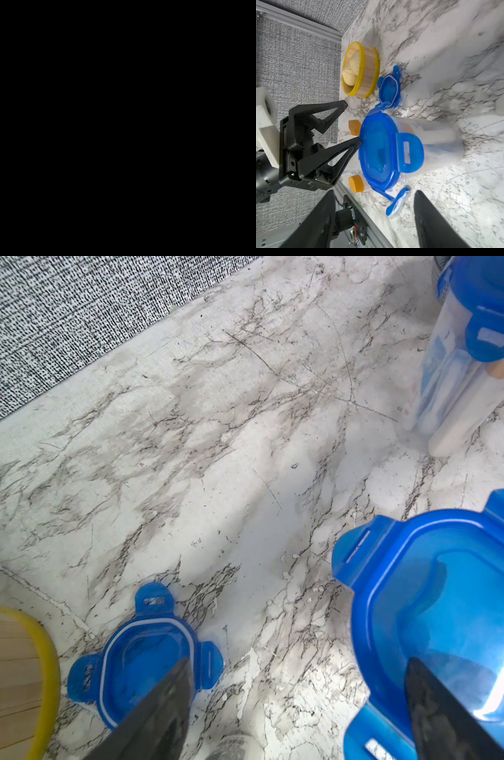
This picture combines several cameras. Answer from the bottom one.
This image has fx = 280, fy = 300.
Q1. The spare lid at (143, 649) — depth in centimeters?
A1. 22.9 cm

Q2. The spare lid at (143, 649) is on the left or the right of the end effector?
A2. left

